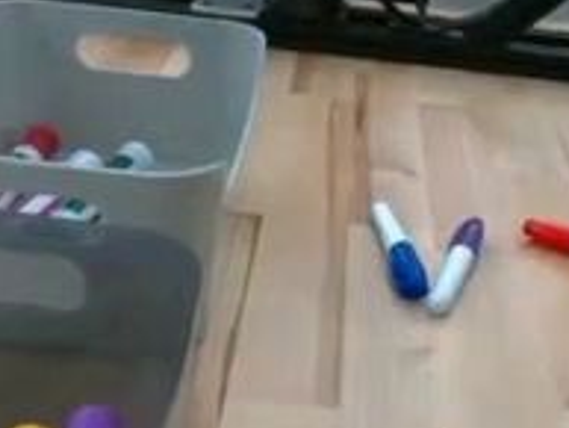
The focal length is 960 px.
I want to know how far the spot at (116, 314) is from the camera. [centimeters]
I'd say 32 cm.

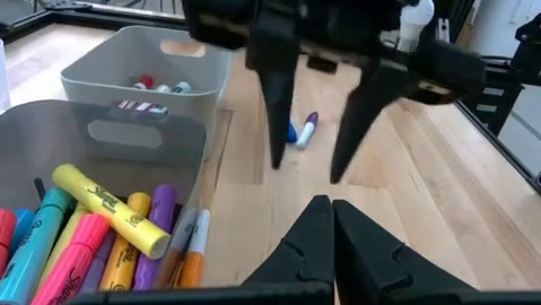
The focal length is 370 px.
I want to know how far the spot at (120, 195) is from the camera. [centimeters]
I'd say 34 cm.

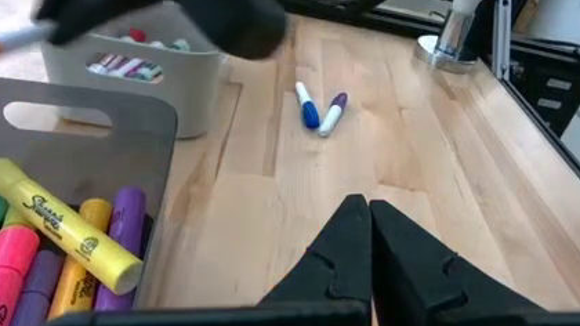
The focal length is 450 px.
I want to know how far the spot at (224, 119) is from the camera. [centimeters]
I'd say 45 cm.

